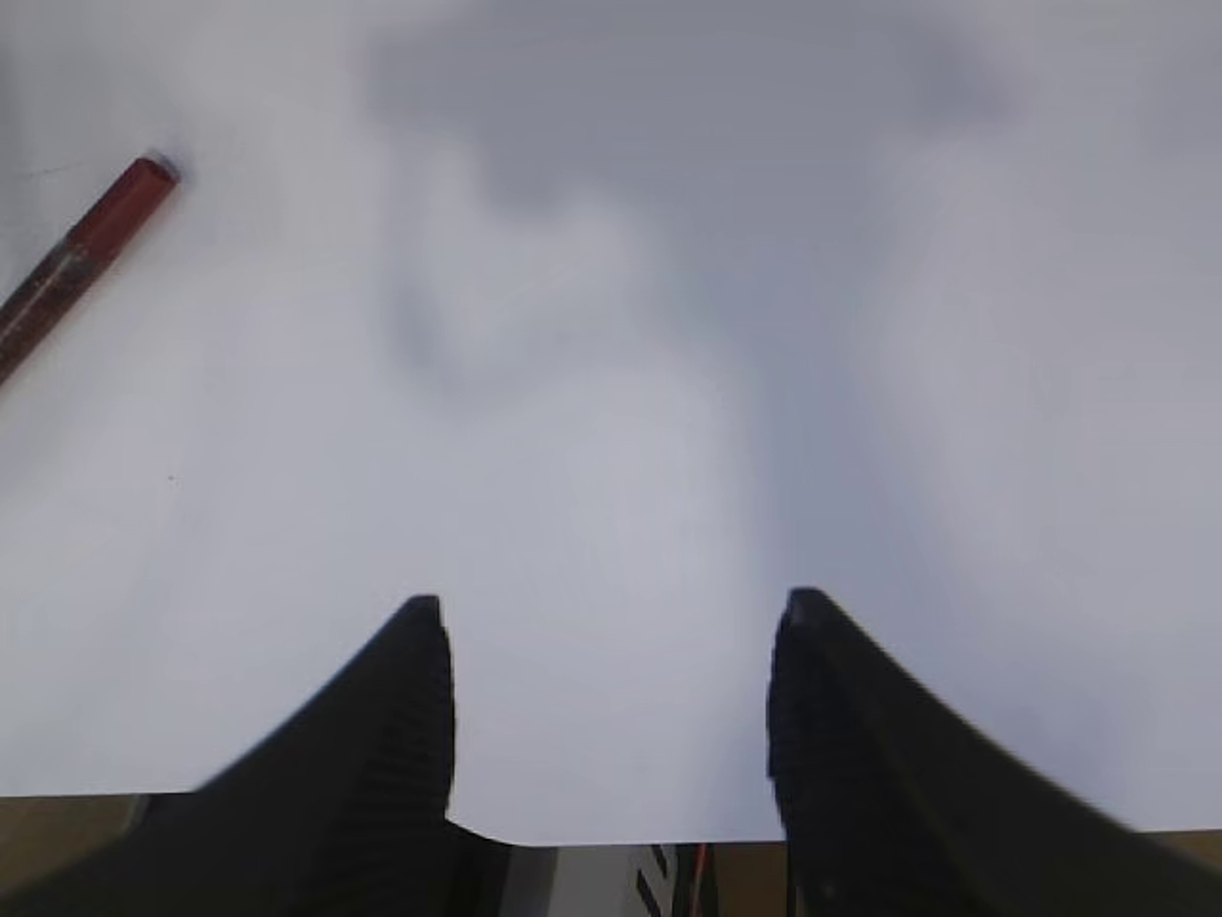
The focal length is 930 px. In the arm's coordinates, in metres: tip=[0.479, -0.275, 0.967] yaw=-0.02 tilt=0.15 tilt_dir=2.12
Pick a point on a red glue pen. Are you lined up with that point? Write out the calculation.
Red glue pen: pixel (77, 268)
Going straight down, the gripper lands at: (640, 337)
Offset right in the image ≈ -0.165 m
Offset up in the image ≈ 0.021 m
Image right, in the arm's axes = (cos(yaw), sin(yaw)) = (cos(-0.02), sin(-0.02)) = (1.000, -0.020)
Image up, in the arm's axes = (-sin(yaw), cos(yaw)) = (0.020, 1.000)
Move = offset right · image right + offset up · image up = -0.165 · (1.000, -0.020) + 0.021 · (0.020, 1.000) = (-0.165, 0.024) m
Goal = tip + move = (0.479, -0.275) + (-0.165, 0.024) = (0.314, -0.251) m
Length of the move = √((-0.165)² + 0.024²) = 0.167 m
Lined up (within 0.02 m)? 0.167 ≥ 0.02, so no
